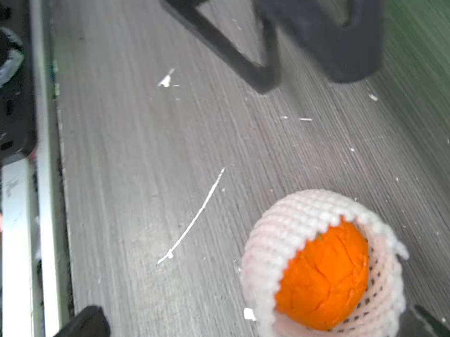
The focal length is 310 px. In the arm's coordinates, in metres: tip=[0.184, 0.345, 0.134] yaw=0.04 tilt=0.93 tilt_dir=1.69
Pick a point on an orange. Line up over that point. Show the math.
Orange: at (319, 294)
Where the gripper would land: (272, 315)
Error right in the image ≈ 0.023 m
Error up in the image ≈ 0.008 m
Image right, in the arm's axes = (cos(yaw), sin(yaw)) = (cos(0.04), sin(0.04)) = (0.999, 0.040)
Image up, in the arm's axes = (-sin(yaw), cos(yaw)) = (-0.040, 0.999)
Move = error right · image right + error up · image up = 0.023 · (0.999, 0.040) + 0.008 · (-0.040, 0.999) = (0.023, 0.009) m
Goal = tip + move = (0.184, 0.345) + (0.023, 0.009) = (0.207, 0.354) m
Distance to move = √(0.023² + 0.009²) = 0.025 m
Already lined up (within 0.02 m)? 0.025 ≥ 0.02, so no
